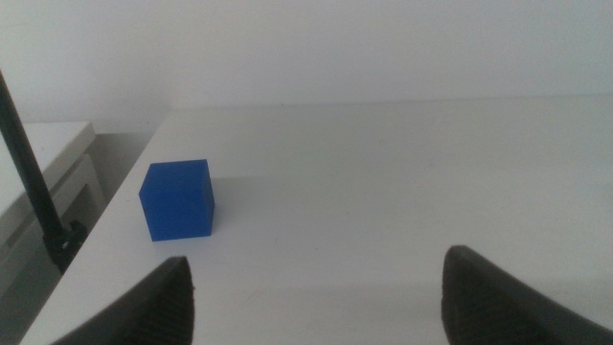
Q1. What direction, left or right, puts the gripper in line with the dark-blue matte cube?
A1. left

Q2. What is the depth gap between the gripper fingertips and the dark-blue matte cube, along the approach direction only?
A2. approximately 233 millimetres

